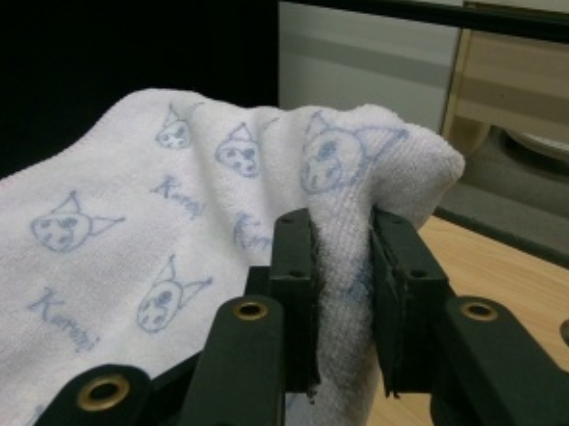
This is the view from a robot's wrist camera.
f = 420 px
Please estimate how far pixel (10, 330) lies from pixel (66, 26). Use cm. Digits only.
104
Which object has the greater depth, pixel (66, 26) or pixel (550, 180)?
pixel (550, 180)
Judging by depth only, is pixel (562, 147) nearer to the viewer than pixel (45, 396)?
no
